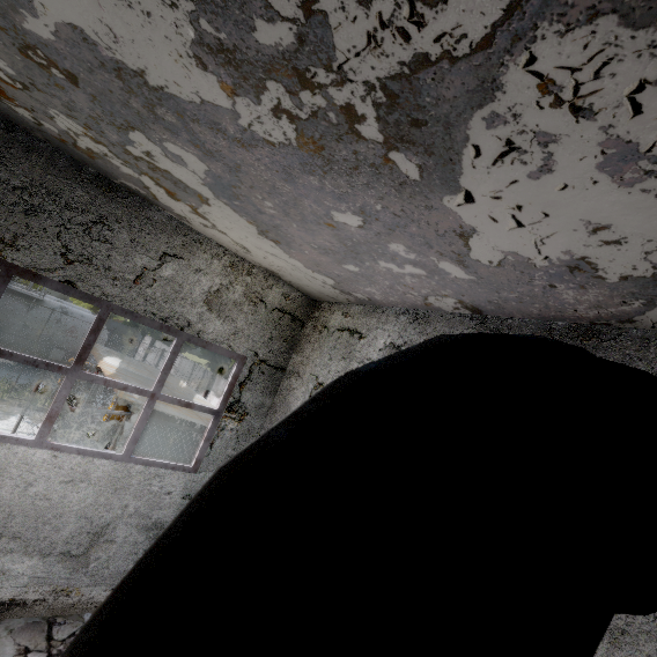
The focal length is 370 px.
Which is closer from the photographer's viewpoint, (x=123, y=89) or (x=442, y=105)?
(x=442, y=105)

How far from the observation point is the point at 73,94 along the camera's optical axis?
382 centimetres

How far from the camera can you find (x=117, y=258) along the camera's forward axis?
6.17 metres

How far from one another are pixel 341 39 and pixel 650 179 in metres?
1.94

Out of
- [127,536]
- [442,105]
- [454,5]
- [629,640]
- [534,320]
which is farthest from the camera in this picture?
[127,536]

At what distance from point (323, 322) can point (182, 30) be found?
5959mm

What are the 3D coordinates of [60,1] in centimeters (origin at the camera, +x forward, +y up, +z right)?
(263, 229, -187)

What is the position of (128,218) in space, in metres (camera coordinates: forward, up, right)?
(6.21, 1.83, -3.31)

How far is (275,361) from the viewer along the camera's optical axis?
8182 millimetres

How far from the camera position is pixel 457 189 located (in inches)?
113

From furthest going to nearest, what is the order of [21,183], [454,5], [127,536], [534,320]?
[127,536], [21,183], [534,320], [454,5]

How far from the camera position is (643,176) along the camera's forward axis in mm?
2118

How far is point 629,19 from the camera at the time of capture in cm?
147

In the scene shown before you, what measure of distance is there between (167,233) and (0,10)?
3.69 meters

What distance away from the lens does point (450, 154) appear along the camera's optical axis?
2553mm

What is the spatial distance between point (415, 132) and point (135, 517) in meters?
7.61

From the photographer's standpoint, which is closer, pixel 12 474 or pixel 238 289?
pixel 12 474

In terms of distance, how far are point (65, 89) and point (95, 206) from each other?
94.8 inches

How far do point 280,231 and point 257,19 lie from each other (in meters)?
3.17

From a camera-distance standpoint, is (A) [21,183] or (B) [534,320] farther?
(A) [21,183]

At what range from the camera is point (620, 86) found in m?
1.71

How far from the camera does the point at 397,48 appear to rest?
77.6 inches

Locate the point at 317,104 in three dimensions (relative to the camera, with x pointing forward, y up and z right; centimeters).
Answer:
(260, 157, -7)
